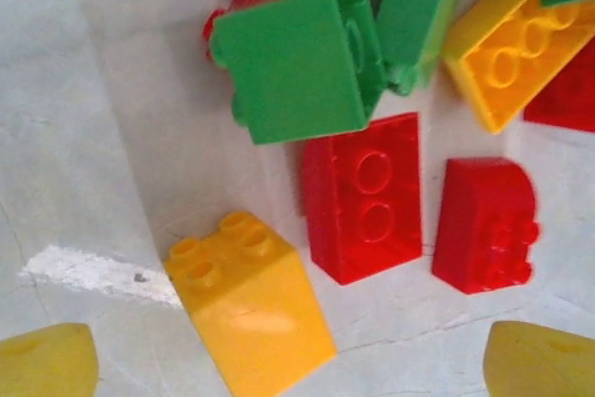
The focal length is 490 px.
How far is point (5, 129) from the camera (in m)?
0.120
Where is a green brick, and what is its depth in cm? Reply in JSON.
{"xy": [299, 55], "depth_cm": 10.5}
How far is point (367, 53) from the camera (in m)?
0.128
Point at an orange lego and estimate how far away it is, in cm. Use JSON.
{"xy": [241, 284], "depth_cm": 12.2}
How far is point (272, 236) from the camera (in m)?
0.134
